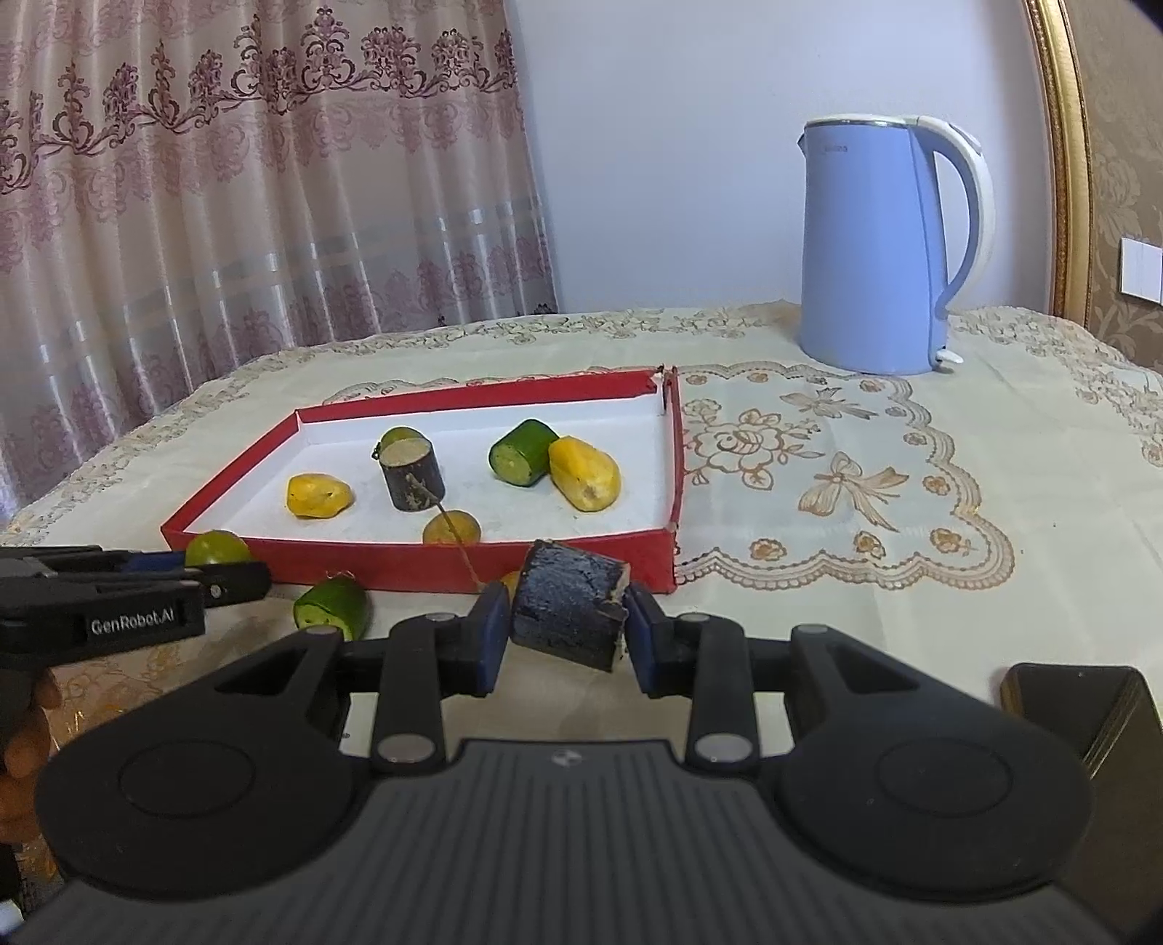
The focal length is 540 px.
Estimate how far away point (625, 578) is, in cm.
13.7
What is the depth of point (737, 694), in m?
0.07
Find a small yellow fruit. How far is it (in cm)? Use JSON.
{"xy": [312, 493], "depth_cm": 31.6}
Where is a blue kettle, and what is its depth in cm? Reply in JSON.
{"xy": [878, 286], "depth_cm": 38.8}
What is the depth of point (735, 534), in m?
0.26
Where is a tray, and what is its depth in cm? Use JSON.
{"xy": [624, 411], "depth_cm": 38.6}
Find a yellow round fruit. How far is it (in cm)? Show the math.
Location: (442, 526)
Endpoints: (425, 526), (480, 527)
Size in the image = √((480 - 425)² + (527 - 526)²) = 55 px
Real size ≈ 2.8 cm
Distance = focal length · real size / size in the image = 540 · 2.8 / 55 = 27.5 cm
